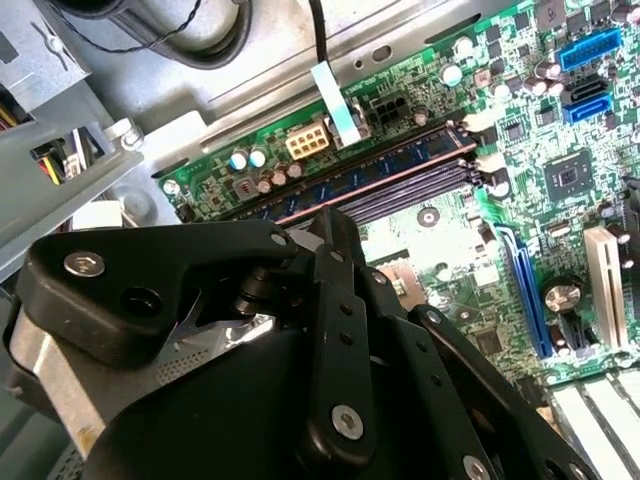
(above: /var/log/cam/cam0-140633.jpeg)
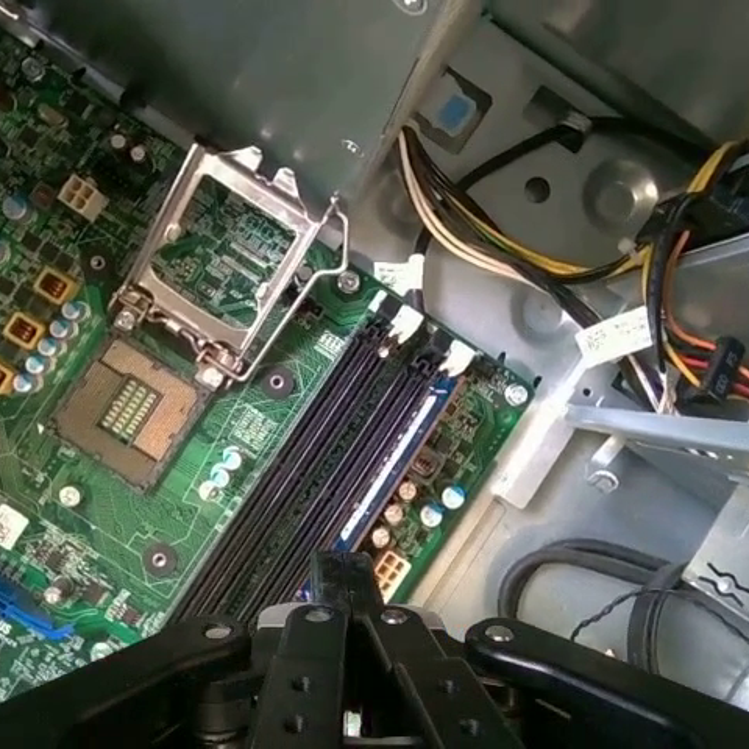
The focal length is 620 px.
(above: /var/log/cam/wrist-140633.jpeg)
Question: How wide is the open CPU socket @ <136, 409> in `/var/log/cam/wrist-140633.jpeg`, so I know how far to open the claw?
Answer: I'd put it at 0.041 metres.

